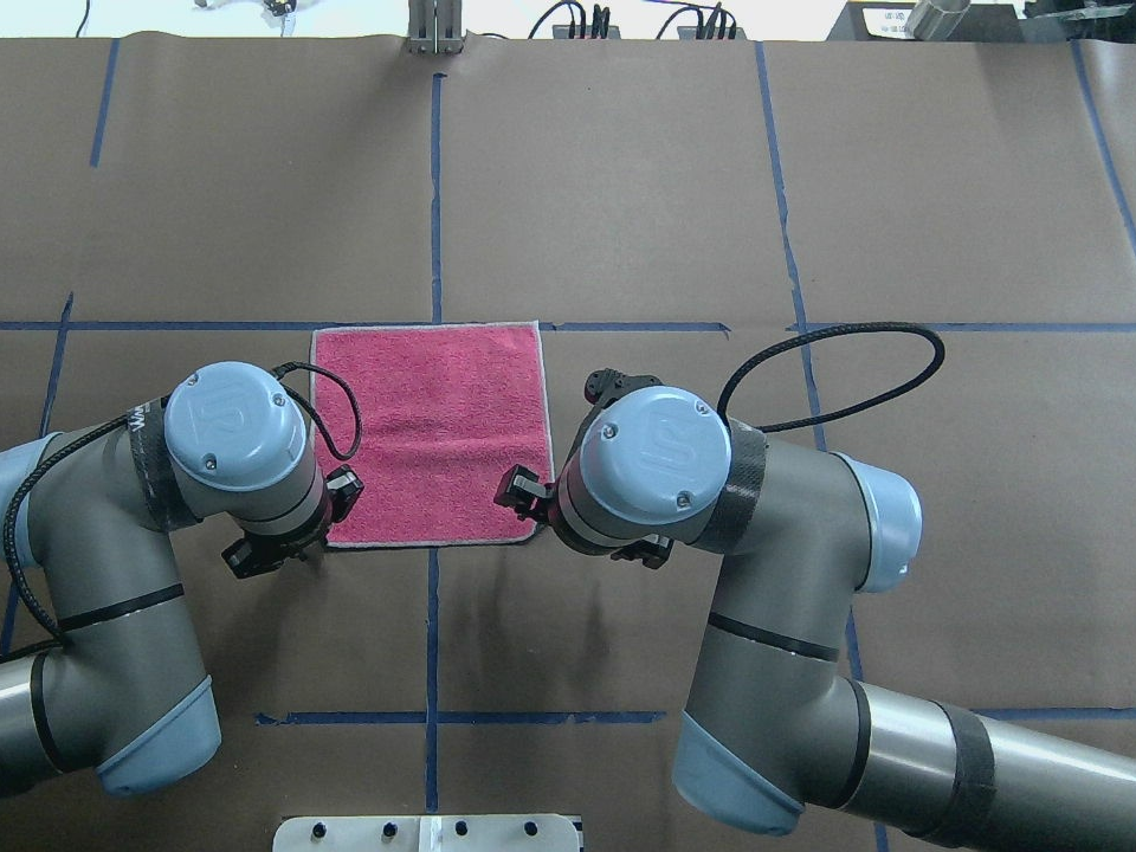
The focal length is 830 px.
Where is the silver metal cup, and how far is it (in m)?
(930, 20), 1.078 m
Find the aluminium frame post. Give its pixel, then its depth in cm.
(433, 26), 98.9 cm
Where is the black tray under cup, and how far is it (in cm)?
(859, 21), 110.1 cm
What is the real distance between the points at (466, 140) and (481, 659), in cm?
59.7
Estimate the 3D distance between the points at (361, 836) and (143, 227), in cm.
67.6
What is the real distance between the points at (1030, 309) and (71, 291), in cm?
105.0
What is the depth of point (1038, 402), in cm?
86.5
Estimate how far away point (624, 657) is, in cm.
77.9
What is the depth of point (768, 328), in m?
0.900
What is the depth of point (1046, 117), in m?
0.993
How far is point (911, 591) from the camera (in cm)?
79.8
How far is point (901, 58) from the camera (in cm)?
103.3
